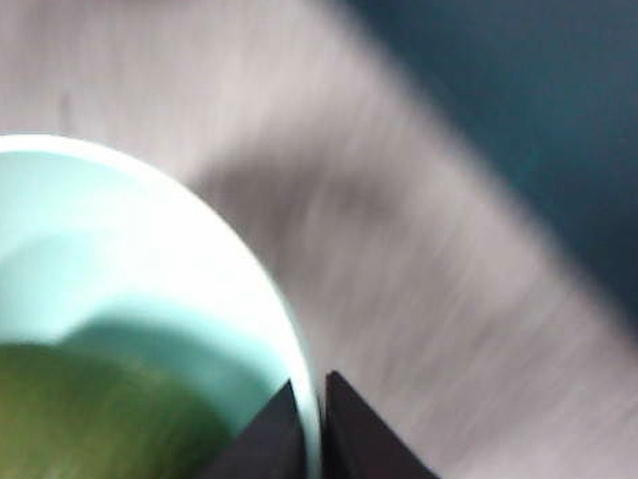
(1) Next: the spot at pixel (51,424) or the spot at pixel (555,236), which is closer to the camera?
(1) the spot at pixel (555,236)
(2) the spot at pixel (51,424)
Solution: (2) the spot at pixel (51,424)
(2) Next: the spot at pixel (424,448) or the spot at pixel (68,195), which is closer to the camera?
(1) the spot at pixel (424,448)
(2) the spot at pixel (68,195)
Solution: (2) the spot at pixel (68,195)
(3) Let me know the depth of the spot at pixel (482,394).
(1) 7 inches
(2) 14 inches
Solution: (1) 7 inches
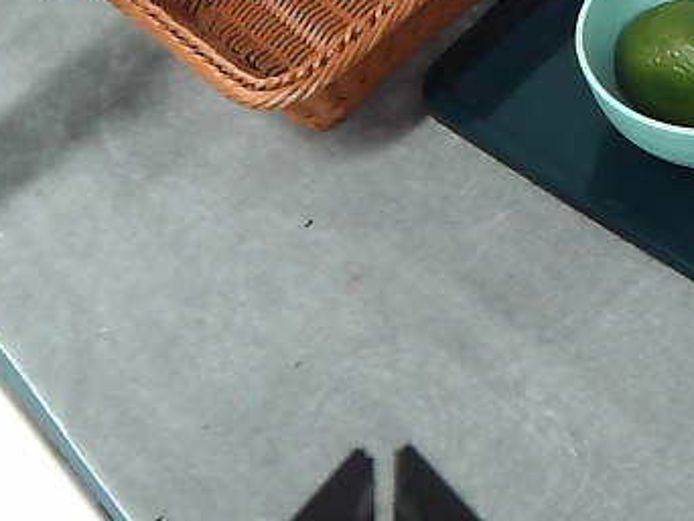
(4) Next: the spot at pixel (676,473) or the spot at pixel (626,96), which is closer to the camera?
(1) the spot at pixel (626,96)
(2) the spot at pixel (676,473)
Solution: (2) the spot at pixel (676,473)
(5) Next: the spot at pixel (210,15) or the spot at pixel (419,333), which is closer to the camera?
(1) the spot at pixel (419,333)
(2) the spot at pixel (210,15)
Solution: (1) the spot at pixel (419,333)
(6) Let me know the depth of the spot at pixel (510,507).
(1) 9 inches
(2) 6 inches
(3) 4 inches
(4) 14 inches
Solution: (4) 14 inches
